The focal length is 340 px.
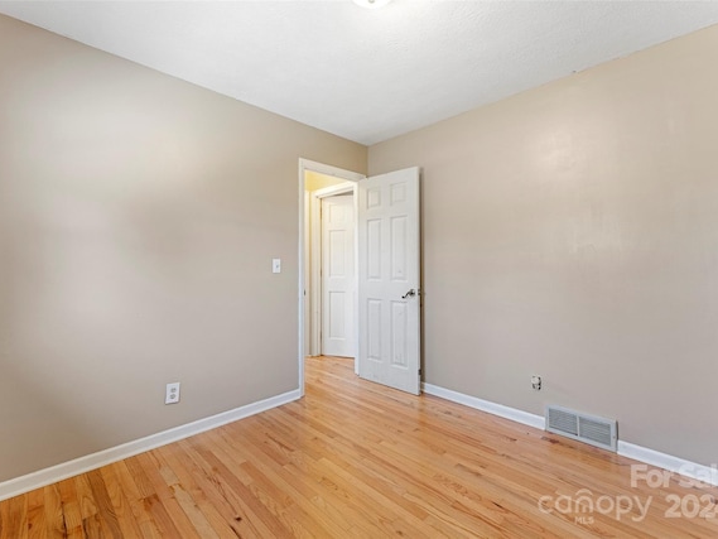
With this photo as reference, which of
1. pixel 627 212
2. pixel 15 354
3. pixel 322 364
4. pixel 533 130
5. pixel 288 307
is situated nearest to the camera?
pixel 15 354

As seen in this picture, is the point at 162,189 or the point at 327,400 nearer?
the point at 162,189

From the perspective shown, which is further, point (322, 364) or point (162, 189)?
point (322, 364)

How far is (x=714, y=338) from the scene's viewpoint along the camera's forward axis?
1.81 meters

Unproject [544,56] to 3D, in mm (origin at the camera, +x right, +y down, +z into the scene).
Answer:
(1121, -1291, 2075)

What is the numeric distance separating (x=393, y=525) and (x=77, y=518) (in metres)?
1.44

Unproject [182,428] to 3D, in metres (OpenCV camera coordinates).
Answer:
(-1.19, 1.07, 2.30)

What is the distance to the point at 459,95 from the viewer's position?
2.54 m

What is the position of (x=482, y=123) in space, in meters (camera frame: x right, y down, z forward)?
(0.98, -1.17, 2.73)

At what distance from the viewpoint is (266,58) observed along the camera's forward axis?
208 cm

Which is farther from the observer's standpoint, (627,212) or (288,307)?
(288,307)

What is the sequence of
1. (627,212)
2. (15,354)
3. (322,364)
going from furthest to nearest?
(322,364), (627,212), (15,354)

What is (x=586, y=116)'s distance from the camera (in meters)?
2.22

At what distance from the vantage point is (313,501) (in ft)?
5.50

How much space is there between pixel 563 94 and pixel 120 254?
3.03 metres

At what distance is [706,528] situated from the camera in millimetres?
1504

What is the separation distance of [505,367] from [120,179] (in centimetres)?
292

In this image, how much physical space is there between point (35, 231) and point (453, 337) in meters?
2.87

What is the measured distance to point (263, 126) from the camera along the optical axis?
9.00 feet

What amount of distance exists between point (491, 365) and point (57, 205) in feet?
9.92

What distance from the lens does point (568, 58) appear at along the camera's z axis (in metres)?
2.10

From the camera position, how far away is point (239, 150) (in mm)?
2604

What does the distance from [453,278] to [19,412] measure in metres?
2.88
